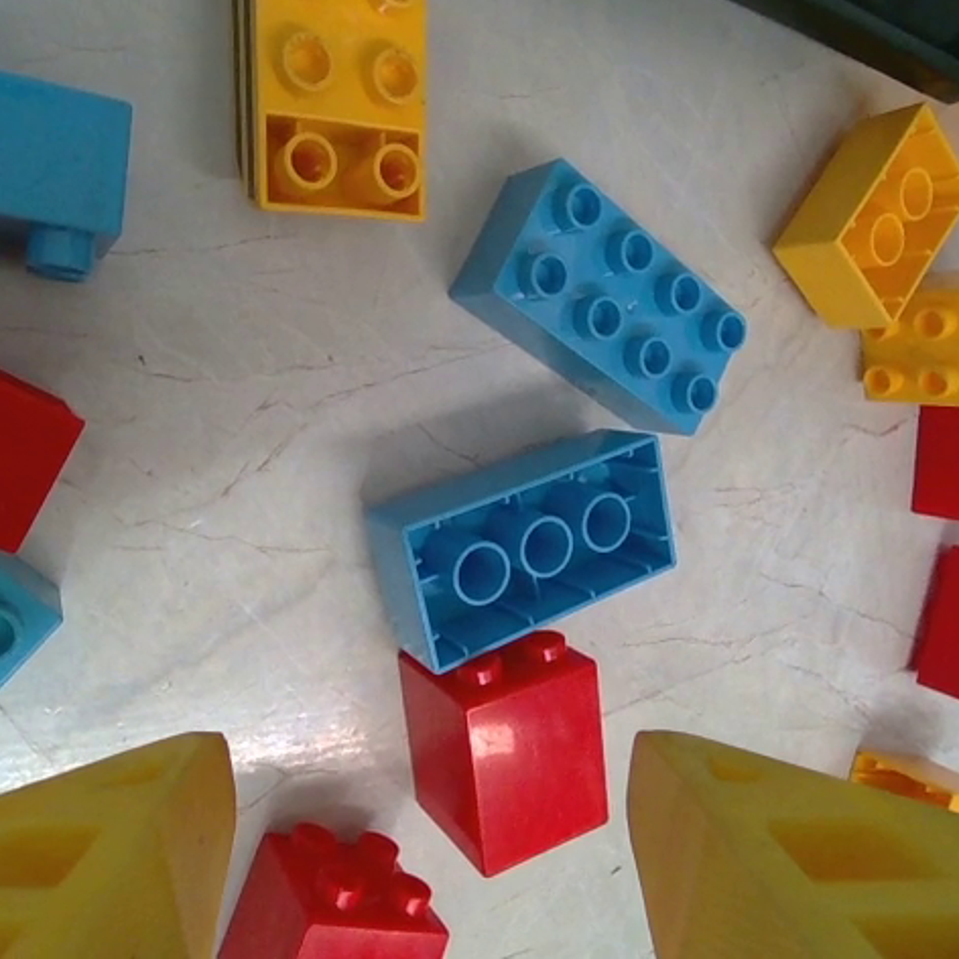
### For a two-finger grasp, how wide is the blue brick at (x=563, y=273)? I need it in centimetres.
3.5 cm

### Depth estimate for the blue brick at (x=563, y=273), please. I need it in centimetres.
15.9 cm

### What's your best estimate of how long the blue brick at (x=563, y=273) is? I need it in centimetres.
6.7 cm

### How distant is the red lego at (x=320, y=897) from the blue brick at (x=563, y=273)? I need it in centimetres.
13.0 cm

